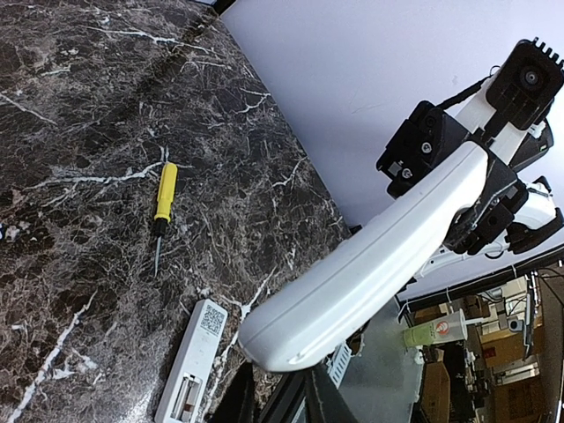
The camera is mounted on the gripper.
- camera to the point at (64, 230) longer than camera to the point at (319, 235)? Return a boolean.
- false
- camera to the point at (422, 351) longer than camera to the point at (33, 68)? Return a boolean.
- true
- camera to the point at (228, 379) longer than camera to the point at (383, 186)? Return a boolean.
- false
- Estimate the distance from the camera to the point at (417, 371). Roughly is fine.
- It's 77 centimetres away.
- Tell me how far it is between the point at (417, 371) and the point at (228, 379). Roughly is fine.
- About 73 centimetres.
